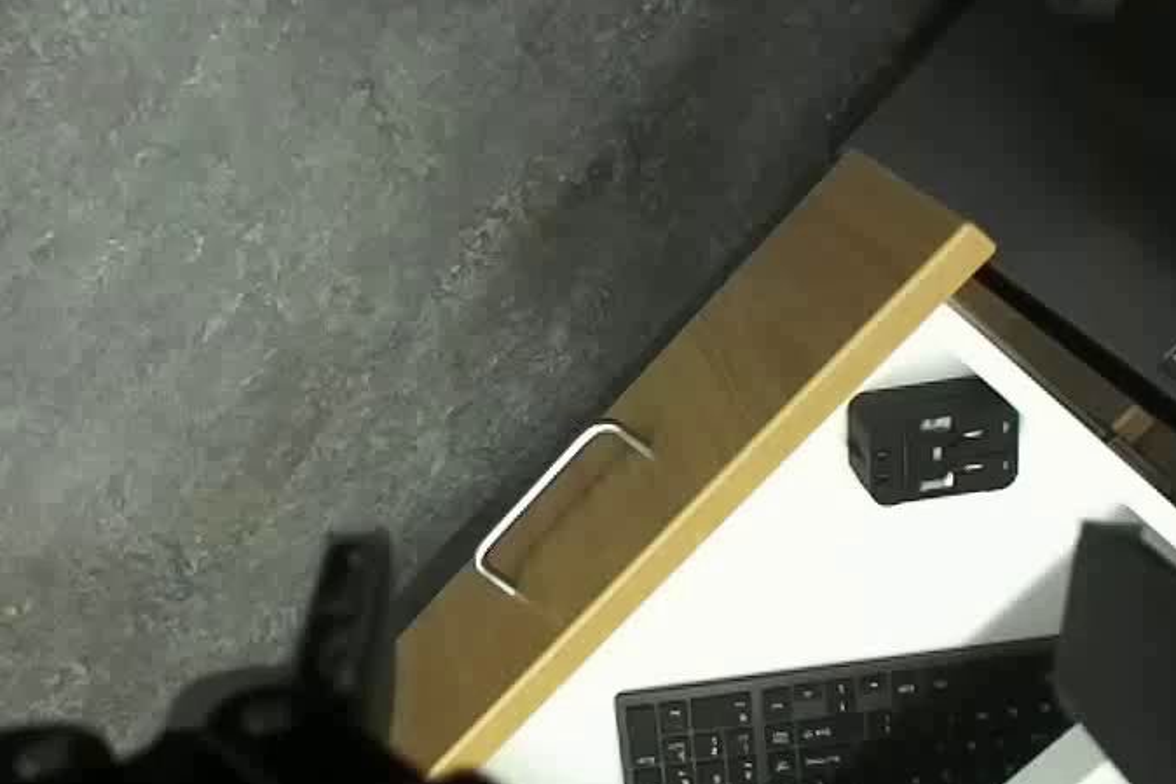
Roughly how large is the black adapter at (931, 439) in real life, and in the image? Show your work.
True size ≈ 8.8 cm
Opposite edges: (847, 452), (1020, 427)
Apparent size = √((1020 - 847)² + (452 - 427)²) = 175 px
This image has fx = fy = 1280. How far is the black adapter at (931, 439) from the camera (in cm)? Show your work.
Depth = focal length · true size / apparent size = 1280 · 8.8 / 175 = 64.4 cm
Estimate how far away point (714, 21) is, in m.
1.305
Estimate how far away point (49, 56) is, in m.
1.297
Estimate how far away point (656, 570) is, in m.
0.577
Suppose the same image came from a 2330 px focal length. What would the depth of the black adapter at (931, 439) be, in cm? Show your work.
Depth = focal length · true size / apparent size = 2330 · 8.8 / 175 = 117.2 cm
